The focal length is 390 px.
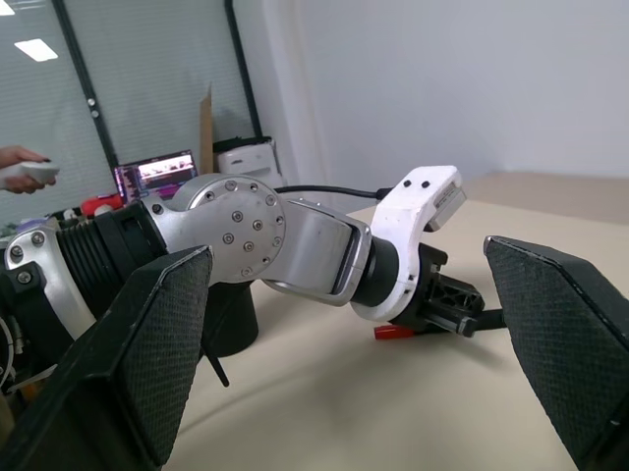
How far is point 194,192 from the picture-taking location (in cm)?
20.5

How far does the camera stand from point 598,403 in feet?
0.205

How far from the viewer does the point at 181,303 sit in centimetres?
7.9

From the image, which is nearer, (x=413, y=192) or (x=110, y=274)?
(x=110, y=274)

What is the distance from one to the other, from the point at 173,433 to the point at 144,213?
5.58 inches

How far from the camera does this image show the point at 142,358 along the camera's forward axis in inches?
2.46

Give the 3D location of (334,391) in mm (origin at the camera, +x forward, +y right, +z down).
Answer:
(268, 16, 108)

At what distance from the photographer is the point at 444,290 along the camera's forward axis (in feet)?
0.904

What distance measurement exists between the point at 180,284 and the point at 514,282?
0.073 m

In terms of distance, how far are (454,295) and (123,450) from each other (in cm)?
25.0

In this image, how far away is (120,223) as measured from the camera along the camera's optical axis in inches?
7.48

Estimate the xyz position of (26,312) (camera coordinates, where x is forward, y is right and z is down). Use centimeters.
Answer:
(16.5, -12.4, 3.3)

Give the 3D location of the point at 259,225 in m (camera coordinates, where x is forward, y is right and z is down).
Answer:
(0.216, -0.029, -0.006)

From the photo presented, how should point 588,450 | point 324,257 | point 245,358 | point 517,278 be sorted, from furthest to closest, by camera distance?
point 245,358 → point 324,257 → point 517,278 → point 588,450

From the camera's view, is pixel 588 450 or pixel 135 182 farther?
pixel 135 182

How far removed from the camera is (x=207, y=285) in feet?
0.319

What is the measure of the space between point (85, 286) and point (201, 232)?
0.191 ft

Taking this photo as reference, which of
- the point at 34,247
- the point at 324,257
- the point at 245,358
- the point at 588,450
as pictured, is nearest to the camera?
the point at 588,450

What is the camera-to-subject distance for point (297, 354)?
32.3 cm

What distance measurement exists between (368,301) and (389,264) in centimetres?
3.1

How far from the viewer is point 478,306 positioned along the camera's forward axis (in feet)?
0.897

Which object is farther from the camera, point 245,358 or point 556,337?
point 245,358

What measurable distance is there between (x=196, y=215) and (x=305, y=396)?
153 millimetres
